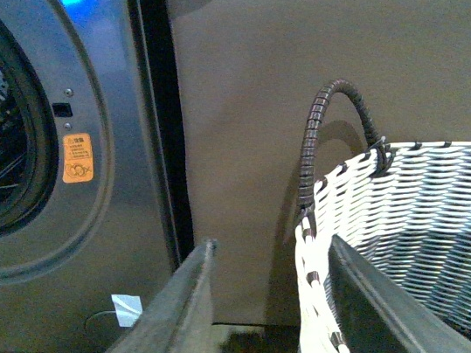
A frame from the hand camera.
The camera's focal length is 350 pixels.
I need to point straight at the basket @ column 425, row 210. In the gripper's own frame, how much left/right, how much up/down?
right 209mm and down 171mm
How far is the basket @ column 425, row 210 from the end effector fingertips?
363mm
